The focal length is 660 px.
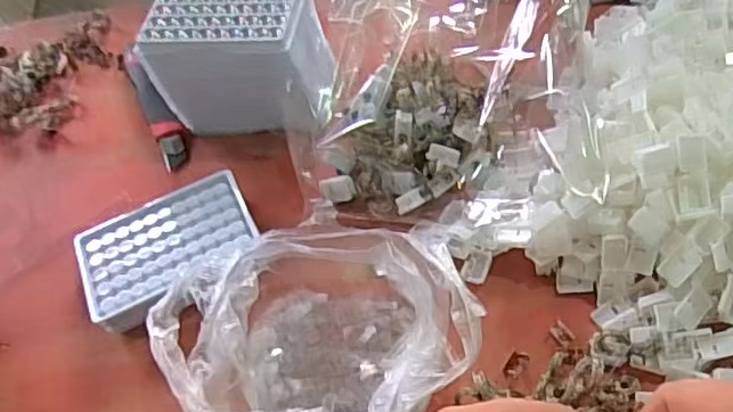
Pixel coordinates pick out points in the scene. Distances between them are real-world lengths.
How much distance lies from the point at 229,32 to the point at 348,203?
0.539ft

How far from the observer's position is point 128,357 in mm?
522

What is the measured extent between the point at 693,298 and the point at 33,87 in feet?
2.133

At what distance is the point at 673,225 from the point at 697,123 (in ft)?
0.259

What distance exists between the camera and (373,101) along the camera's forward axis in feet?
1.868

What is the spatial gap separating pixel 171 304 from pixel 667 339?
344 mm

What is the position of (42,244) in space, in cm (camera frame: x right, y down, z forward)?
(-26.5, 3.7, 61.4)

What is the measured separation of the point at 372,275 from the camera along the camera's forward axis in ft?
1.713

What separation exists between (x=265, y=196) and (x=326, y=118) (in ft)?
0.282

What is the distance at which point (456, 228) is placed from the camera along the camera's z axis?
1.701 ft

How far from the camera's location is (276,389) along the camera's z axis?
0.471m

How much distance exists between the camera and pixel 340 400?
0.454 metres

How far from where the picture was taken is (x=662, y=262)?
435mm

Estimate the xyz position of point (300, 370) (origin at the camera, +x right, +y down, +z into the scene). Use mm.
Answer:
(-45, 119, 479)

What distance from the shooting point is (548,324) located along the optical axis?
0.463 metres

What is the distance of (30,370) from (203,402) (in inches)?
6.97

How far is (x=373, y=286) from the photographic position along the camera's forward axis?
0.515 m

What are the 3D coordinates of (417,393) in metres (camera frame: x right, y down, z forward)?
(0.033, 0.120, 0.412)

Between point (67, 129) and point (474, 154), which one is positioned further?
point (67, 129)
